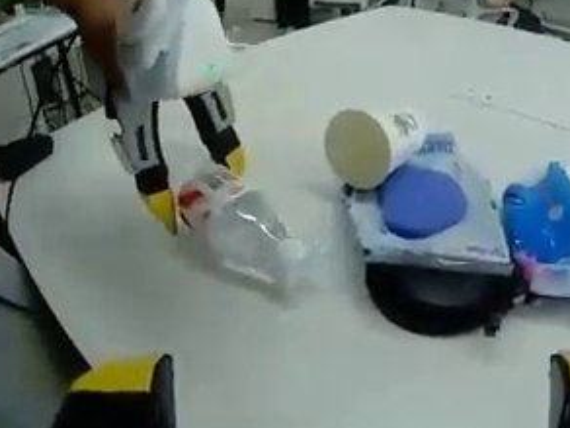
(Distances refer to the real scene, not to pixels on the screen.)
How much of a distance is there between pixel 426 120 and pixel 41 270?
47.8 cm

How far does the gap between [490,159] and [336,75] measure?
0.33m

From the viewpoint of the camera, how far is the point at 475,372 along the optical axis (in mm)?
227

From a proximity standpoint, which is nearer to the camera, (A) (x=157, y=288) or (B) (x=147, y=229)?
(A) (x=157, y=288)

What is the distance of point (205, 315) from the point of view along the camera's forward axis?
291 mm

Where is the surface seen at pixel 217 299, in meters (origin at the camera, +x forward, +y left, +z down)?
(0.303, 0.052, 0.064)

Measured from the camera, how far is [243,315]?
28.9cm

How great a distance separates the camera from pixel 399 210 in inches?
12.65

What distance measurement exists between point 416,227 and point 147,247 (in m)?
0.23

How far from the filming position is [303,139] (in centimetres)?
48.4

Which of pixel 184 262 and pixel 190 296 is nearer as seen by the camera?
pixel 190 296

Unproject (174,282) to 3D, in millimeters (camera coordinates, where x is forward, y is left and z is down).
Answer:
(320, 89, 55)

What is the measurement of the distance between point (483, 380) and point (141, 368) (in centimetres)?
20.9

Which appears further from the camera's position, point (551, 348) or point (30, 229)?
point (30, 229)

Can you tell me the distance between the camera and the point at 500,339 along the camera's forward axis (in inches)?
9.56

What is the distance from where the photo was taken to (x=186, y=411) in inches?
9.11

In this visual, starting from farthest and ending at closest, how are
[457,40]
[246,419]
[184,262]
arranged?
[457,40]
[184,262]
[246,419]

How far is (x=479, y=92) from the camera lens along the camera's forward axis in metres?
0.56

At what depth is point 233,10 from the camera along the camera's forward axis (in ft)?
15.11

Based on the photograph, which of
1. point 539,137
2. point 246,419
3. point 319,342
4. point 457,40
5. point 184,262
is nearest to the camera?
point 246,419

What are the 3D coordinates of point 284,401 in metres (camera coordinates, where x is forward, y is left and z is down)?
(0.232, 0.004, 0.113)

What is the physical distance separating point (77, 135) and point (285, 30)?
11.673 feet

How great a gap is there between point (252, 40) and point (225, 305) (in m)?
3.77
